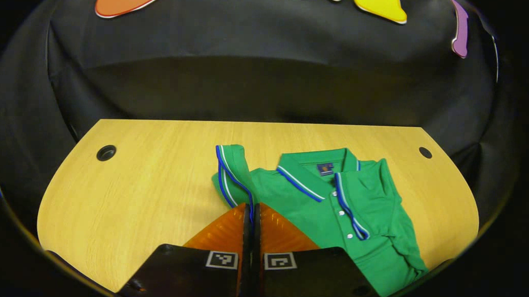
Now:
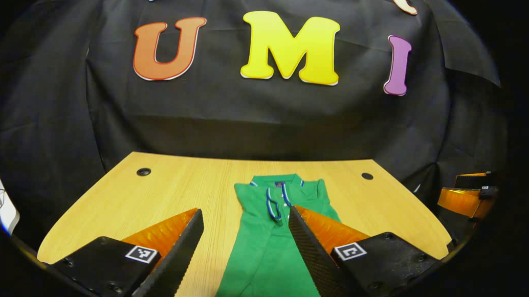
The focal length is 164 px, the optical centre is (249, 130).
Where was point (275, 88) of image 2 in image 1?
[317, 11]
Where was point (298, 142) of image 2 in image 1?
[341, 101]
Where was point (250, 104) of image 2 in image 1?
[270, 30]
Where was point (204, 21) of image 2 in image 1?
out of view
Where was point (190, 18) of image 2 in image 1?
out of view
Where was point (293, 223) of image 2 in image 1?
on the gripper
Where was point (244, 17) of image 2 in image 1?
out of view
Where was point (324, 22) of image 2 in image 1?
out of view
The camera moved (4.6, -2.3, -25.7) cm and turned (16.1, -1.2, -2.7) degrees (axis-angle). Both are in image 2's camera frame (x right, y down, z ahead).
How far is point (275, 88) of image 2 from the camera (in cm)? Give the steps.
In image 1: (317, 11)
Lens distortion: too large to triangulate
Depth by eye ≈ 51.1 cm
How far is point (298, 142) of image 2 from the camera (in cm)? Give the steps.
In image 1: (341, 101)
Lens distortion: too large to triangulate
Depth by eye ≈ 60.0 cm
